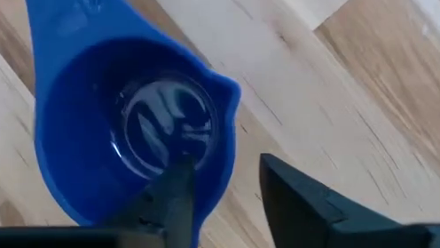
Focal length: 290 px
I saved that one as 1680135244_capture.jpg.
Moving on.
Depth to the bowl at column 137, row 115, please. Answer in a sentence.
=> The distance between the lens and the bowl at column 137, row 115 is 140 mm.
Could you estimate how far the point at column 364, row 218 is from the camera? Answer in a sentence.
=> The distance from the camera to the point at column 364, row 218 is 63 mm.
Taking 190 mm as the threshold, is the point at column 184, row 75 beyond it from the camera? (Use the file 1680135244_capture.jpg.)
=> No
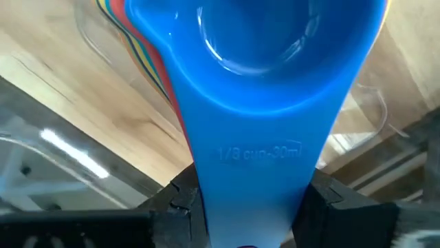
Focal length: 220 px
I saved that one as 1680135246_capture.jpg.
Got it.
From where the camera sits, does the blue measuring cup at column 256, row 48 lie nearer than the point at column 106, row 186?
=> Yes
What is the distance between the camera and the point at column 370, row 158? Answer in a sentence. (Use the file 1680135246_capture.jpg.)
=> The point at column 370, row 158 sits 220 mm from the camera.
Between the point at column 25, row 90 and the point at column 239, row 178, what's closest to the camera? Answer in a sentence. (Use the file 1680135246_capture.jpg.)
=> Between the point at column 25, row 90 and the point at column 239, row 178, the lens is nearest to the point at column 239, row 178.
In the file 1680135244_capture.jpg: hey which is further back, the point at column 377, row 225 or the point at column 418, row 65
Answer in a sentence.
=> For the point at column 377, row 225 versus the point at column 418, row 65, the deeper object is the point at column 418, row 65.
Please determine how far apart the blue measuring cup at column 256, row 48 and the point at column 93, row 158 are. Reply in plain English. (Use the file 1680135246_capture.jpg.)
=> Straight-line distance, the blue measuring cup at column 256, row 48 to the point at column 93, row 158: 201 mm.
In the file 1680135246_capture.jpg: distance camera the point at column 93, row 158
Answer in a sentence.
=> The point at column 93, row 158 appears at a camera distance of 208 mm.
